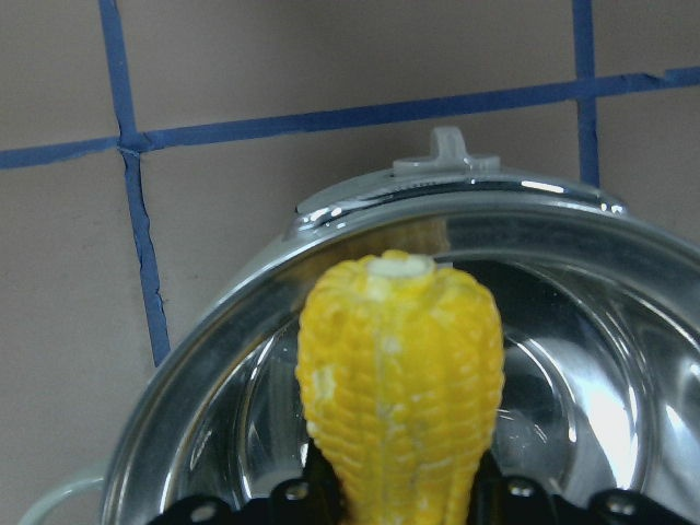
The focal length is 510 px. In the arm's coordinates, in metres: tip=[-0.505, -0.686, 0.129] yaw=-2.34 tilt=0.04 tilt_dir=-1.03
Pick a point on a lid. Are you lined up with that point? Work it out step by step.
Lid: pixel (592, 440)
Where the gripper would land: (392, 446)
Error right in the image ≈ 0.101 m
Error up in the image ≈ -0.034 m
Image right, in the arm's axes = (cos(yaw), sin(yaw)) = (cos(-2.34), sin(-2.34)) = (-0.696, -0.718)
Image up, in the arm's axes = (-sin(yaw), cos(yaw)) = (0.718, -0.696)
Move = error right · image right + error up · image up = 0.101 · (-0.696, -0.718) + (-0.034) · (0.718, -0.696) = (-0.095, -0.049) m
Target = tip + move = (-0.505, -0.686) + (-0.095, -0.049) = (-0.600, -0.735) m
Length of the move = √((-0.095)² + (-0.049)²) = 0.107 m
Lined up (within 0.02 m)? 0.107 ≥ 0.02, so no
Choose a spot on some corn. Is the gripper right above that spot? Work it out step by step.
Corn: pixel (399, 369)
Where the gripper would land: (392, 446)
Error right in the image ≈ -0.001 m
Error up in the image ≈ 0.037 m
Image right, in the arm's axes = (cos(yaw), sin(yaw)) = (cos(-2.34), sin(-2.34)) = (-0.696, -0.718)
Image up, in the arm's axes = (-sin(yaw), cos(yaw)) = (0.718, -0.696)
Move = error right · image right + error up · image up = -0.001 · (-0.696, -0.718) + 0.037 · (0.718, -0.696) = (0.027, -0.025) m
Target = tip + move = (-0.505, -0.686) + (0.027, -0.025) = (-0.478, -0.711) m
Length of the move = √(0.027² + (-0.025)²) = 0.037 m
Lined up (within 0.02 m)? 0.037 ≥ 0.02, so no
